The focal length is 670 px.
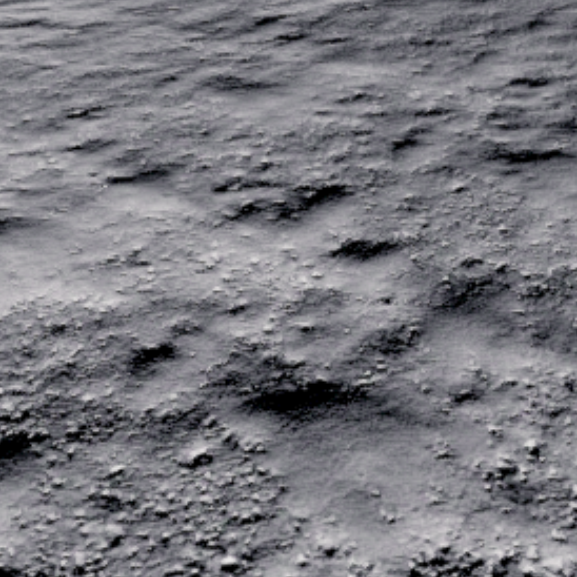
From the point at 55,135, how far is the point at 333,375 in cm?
571

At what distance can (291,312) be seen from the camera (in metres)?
6.10

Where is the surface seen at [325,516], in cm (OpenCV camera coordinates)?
(25, 149, 462)

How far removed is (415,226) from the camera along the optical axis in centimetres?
692

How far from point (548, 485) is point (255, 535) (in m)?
2.00

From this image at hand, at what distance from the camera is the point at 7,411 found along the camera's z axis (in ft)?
17.7

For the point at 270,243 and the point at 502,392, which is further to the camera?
the point at 270,243

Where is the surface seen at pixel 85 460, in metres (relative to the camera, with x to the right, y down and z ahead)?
(-1.47, 1.22, 5.05)

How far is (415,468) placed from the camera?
4851 millimetres

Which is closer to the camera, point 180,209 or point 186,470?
point 186,470

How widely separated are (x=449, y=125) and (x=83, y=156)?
469cm

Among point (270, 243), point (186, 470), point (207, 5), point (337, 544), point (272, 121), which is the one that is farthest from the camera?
point (207, 5)

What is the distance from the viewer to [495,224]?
22.3 ft

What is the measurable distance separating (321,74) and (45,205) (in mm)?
4502

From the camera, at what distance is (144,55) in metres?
11.0

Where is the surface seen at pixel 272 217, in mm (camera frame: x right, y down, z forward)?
(-165, -788, 7246)

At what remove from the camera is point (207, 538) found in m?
4.56

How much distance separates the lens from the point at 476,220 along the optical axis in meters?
6.88

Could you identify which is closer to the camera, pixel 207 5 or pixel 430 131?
pixel 430 131

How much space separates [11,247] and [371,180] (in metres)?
3.96

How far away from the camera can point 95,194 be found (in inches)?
307

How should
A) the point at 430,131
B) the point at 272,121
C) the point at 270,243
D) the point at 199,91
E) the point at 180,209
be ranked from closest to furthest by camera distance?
the point at 270,243 → the point at 180,209 → the point at 430,131 → the point at 272,121 → the point at 199,91

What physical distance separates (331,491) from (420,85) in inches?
250
